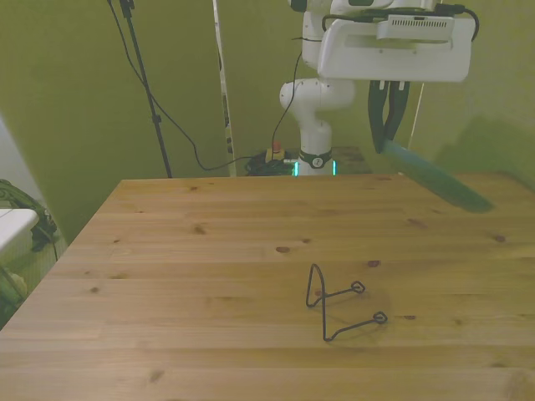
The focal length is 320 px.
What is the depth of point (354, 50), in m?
0.423
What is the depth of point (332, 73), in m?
0.431
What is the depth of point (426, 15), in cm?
40.8
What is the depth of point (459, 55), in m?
0.423
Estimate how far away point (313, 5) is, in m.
0.814
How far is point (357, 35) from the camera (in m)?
0.420
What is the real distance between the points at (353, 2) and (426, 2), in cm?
8.6
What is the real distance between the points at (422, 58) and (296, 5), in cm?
51.3
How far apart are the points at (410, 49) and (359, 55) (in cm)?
6.7
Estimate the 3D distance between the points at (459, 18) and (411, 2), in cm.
8.9
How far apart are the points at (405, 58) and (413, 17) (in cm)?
4.6
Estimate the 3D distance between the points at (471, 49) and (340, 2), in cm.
18.3
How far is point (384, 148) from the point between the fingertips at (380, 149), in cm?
0.9
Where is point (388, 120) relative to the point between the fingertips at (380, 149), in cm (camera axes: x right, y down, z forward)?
0.3, -3.8, -2.2
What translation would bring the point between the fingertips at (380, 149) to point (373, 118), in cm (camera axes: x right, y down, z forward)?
-1.6, -4.3, -1.6
